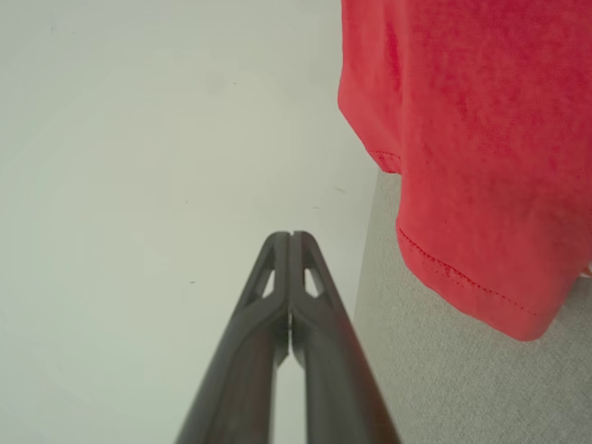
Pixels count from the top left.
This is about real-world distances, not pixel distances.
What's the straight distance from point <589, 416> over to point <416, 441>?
19.2cm

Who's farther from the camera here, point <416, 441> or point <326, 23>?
point <326, 23>

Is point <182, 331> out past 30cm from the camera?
yep

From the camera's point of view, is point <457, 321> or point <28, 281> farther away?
point <28, 281>

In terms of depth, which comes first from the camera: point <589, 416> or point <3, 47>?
point <589, 416>

